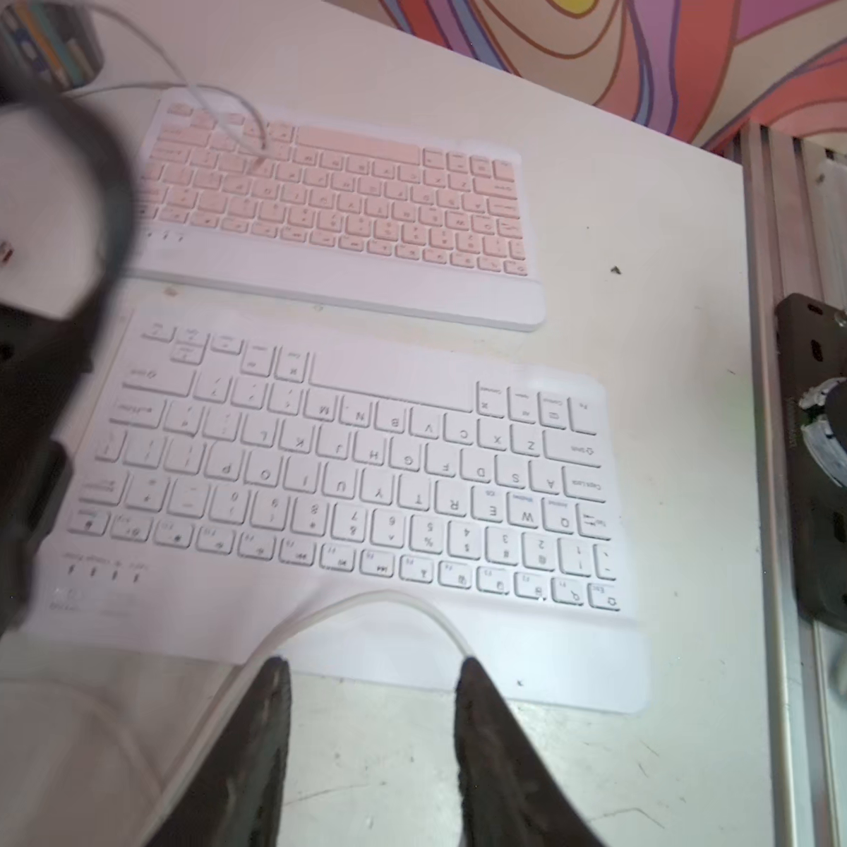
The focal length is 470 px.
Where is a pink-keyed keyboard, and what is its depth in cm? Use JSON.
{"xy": [339, 189], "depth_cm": 29.6}
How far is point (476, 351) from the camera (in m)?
0.26
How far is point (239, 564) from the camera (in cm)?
19.1
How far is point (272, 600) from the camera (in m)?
0.19
